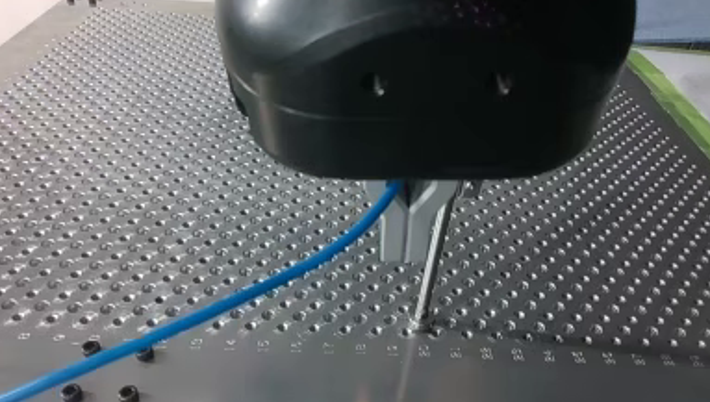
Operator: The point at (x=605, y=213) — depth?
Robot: Around 19.5 inches.
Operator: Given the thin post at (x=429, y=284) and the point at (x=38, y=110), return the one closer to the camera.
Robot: The thin post at (x=429, y=284).
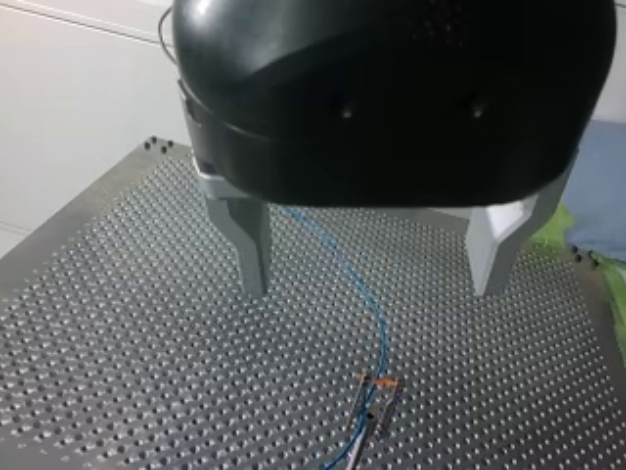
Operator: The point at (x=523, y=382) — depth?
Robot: Around 28.0 inches.
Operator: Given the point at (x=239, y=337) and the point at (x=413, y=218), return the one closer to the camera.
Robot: The point at (x=239, y=337).
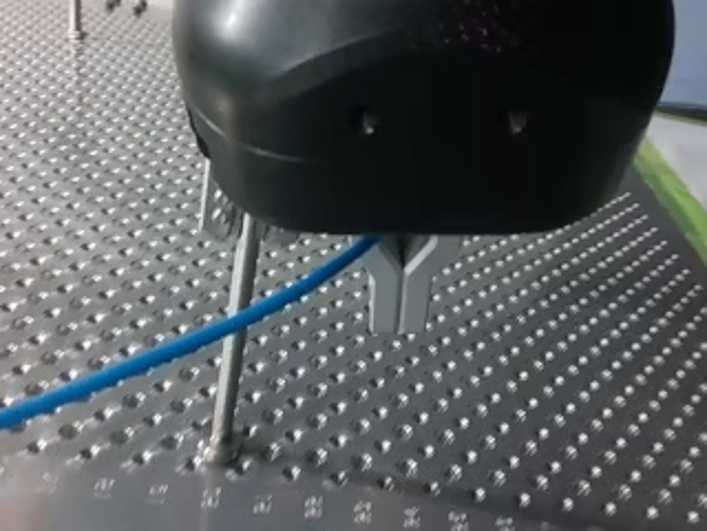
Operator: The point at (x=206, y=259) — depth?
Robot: Around 15.2 inches.
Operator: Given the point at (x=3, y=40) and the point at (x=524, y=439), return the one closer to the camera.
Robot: The point at (x=524, y=439).
